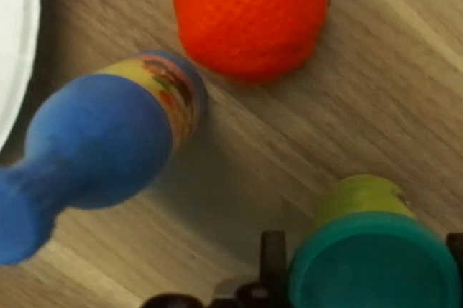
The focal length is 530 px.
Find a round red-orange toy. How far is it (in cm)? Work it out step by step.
Location: (250, 6)
Endpoints: (173, 7), (327, 7)
Size in the image = 327 - 173 = 154 px
Real size ≈ 4.3 cm
Distance from the camera = focal length * real size / size in the image = 530 * 4.3 / 154 = 14.8 cm
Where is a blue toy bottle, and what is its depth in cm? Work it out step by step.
Location: (95, 138)
Endpoints: (41, 104), (109, 206)
Size in the image = sqrt((109 - 41)^2 + (206 - 104)^2) = 123 px
Real size ≈ 2.8 cm
Distance from the camera = focal length * real size / size in the image = 530 * 2.8 / 123 = 12.1 cm
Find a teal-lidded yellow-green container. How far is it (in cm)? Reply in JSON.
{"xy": [376, 290], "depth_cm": 15.8}
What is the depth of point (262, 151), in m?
0.20
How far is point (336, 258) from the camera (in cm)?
15.7
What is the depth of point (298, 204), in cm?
20.4
